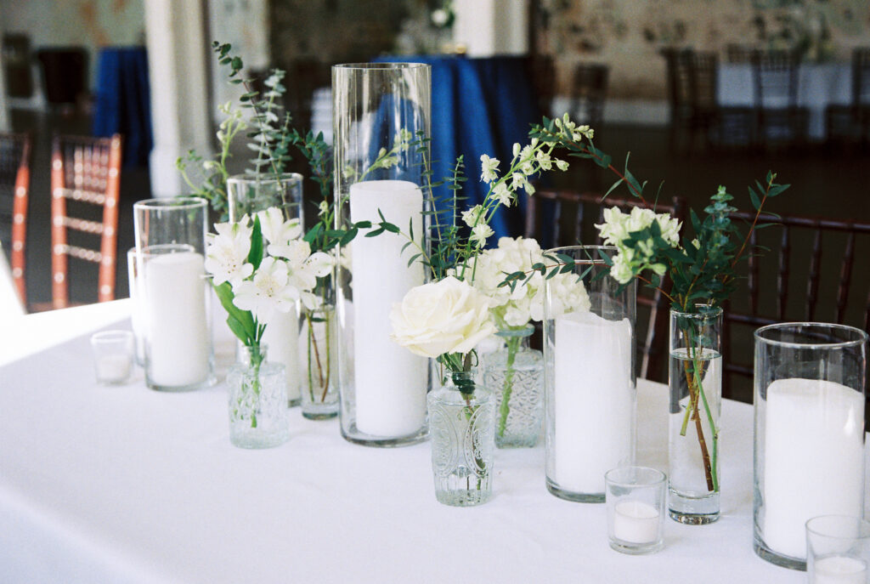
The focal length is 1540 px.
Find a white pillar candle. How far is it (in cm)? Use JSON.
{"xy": [372, 307], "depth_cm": 128.9}
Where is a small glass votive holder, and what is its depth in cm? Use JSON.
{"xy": [635, 508], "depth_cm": 111.1}
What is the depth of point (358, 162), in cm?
128.5
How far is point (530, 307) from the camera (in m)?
1.246
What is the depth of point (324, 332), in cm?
140.6
